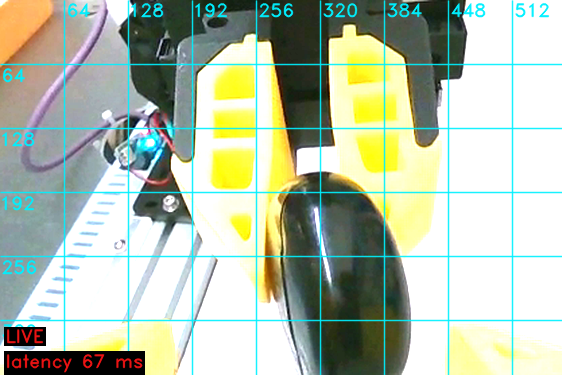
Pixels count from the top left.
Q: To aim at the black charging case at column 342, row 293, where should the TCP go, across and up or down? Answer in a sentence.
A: Correction is 0.01m to the right and 0.01m up.
